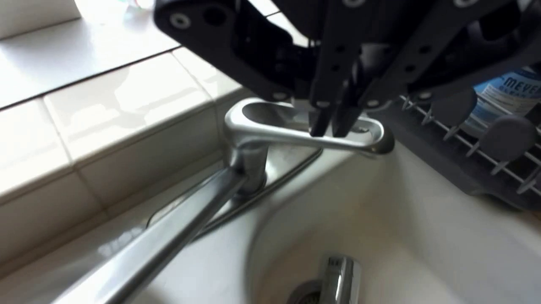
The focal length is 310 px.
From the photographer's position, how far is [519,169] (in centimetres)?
29.6

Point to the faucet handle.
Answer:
(304,137)
